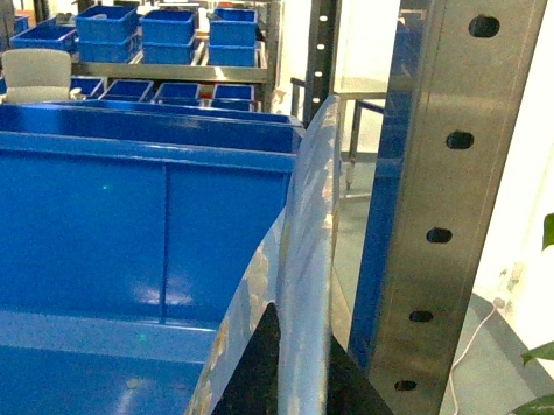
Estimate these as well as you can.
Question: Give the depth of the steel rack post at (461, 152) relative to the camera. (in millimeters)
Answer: 220

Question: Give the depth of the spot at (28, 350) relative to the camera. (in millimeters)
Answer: 395

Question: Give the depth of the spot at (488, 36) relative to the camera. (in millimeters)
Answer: 201

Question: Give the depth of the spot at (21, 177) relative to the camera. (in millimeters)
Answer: 375

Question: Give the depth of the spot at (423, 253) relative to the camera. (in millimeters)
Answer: 241

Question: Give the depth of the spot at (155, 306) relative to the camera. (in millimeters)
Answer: 413

